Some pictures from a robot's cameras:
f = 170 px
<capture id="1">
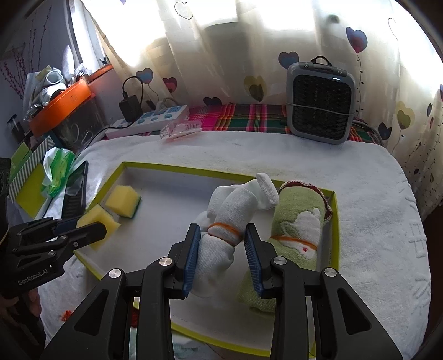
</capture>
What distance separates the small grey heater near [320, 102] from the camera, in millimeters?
203 mm

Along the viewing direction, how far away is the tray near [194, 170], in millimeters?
187 mm

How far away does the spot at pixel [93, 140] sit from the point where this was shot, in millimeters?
452 mm

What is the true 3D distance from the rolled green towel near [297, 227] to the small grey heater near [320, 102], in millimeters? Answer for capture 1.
203 mm

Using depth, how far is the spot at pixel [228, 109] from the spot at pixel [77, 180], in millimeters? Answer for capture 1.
383 mm

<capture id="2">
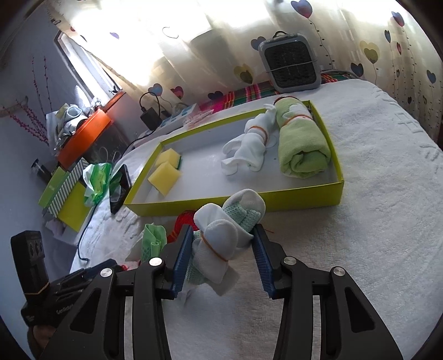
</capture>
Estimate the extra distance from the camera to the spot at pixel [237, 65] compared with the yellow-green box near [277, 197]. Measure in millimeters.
266 mm

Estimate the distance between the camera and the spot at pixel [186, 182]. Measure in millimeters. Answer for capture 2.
243 mm

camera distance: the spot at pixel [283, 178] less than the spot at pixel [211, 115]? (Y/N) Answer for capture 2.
Y

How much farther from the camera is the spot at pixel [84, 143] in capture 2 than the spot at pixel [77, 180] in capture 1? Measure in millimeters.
171 mm

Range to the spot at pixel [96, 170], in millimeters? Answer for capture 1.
287 mm

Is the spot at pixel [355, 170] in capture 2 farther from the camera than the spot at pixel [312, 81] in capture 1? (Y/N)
N

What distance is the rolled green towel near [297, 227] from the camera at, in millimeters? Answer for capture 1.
114 mm

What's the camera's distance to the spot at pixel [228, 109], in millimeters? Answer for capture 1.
380 mm

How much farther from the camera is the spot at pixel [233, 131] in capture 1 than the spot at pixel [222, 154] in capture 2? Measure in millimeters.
54 mm

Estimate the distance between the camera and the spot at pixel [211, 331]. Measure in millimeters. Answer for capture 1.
105 mm

